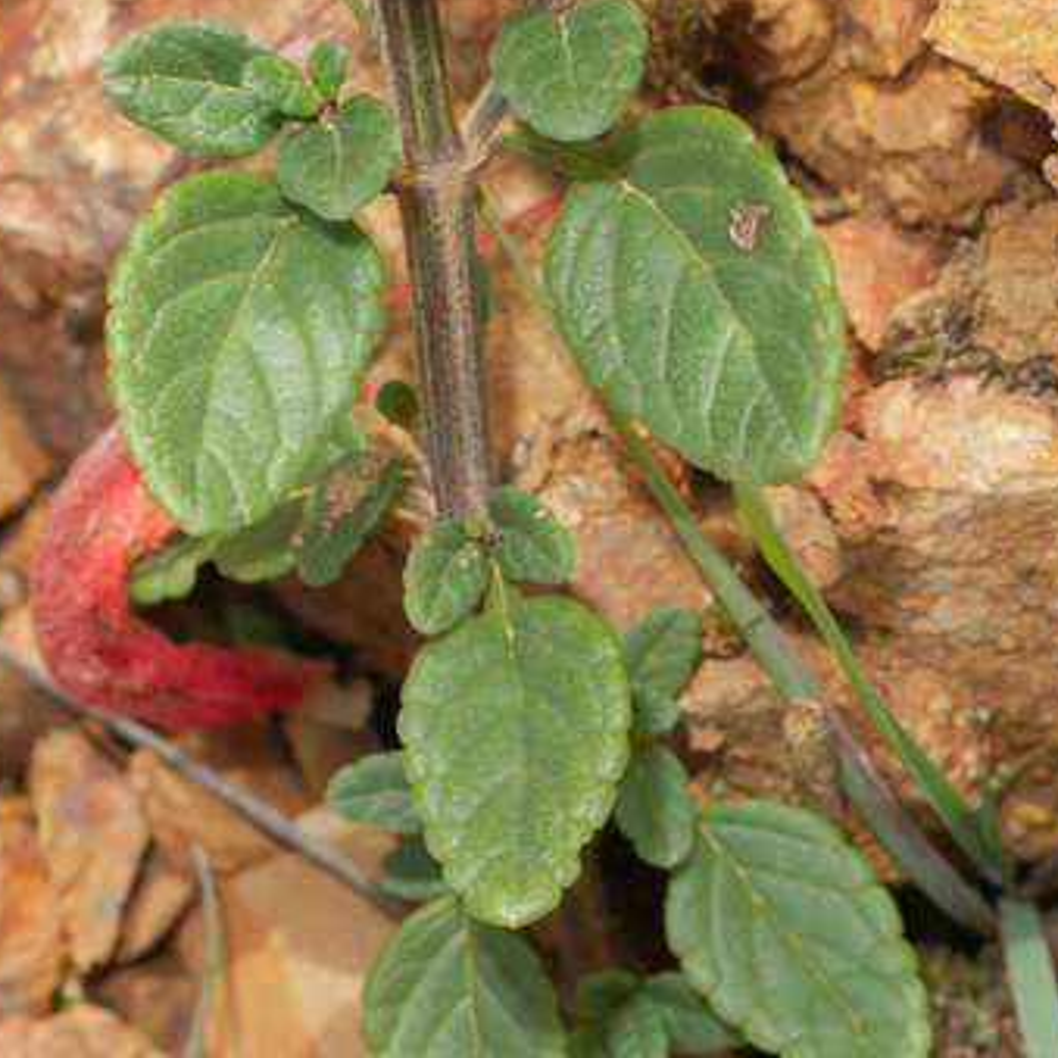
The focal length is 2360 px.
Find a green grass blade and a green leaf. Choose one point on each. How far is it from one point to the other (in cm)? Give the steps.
Green grass blade: at (872, 697), depth ≈ 26.8 cm
Green leaf: at (700, 294), depth ≈ 22.6 cm
Gap in the image plane ≈ 4.8 cm
Depth gap = 26.8 - 22.6 = 4.2 cm
Distance = √(gap in the image plane² + depth gap²) = √(4.8² + 4.2²) = 6.4 cm
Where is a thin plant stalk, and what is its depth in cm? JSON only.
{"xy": [788, 666], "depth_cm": 28.0}
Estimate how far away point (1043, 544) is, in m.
0.27
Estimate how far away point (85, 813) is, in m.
0.35
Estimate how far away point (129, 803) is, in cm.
34.8
